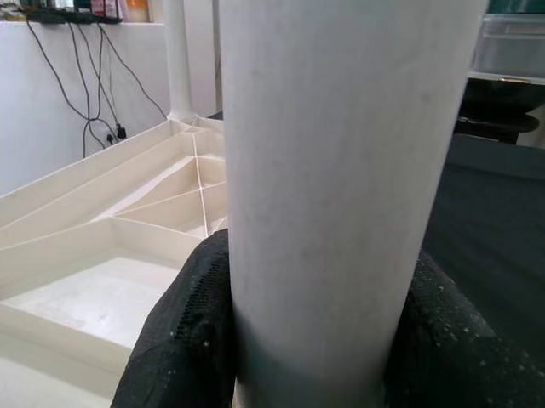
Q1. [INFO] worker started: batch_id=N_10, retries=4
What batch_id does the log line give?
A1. The batch_id is N_10.

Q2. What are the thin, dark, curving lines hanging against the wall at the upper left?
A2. They are black cables.

Q3. how far away is the surface at (253,381) from the camera in this shot
Give it in m.
A3. 0.067

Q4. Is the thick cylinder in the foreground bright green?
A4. No, the thick cylinder is white or pale grey.

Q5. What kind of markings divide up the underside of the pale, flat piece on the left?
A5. It has raised ribs that divide it into angular sections.

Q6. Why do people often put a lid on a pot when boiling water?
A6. A lid keeps heat in, so the water boils faster.

